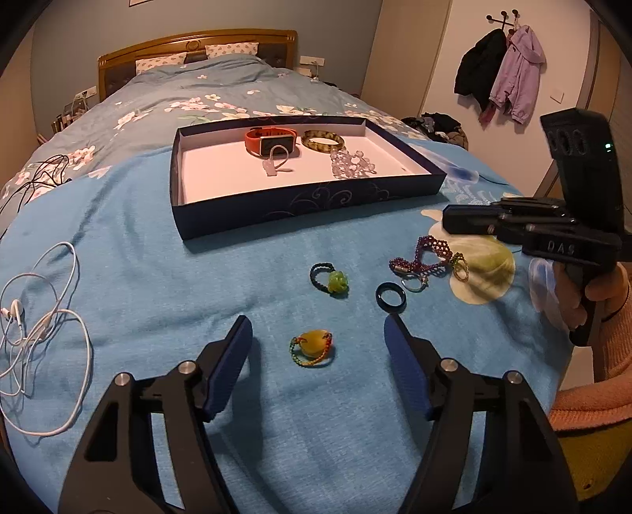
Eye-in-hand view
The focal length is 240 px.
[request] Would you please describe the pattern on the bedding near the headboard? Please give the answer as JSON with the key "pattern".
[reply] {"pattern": "floral"}
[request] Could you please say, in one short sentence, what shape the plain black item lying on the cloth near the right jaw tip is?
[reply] It is shaped like a ring.
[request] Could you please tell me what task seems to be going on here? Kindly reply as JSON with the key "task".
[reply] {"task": "using hand-held grippers to sort small accessories into an open box"}
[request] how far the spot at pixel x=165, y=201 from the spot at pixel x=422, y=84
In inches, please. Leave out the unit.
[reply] 87.2
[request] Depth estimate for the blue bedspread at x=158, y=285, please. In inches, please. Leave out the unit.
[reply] 5.4
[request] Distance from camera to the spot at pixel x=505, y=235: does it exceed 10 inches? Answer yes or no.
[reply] No.
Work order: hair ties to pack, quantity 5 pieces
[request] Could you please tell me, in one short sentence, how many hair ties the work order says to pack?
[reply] The work order says to pack 5 pieces.
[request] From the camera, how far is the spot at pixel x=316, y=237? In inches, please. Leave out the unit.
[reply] 7.5
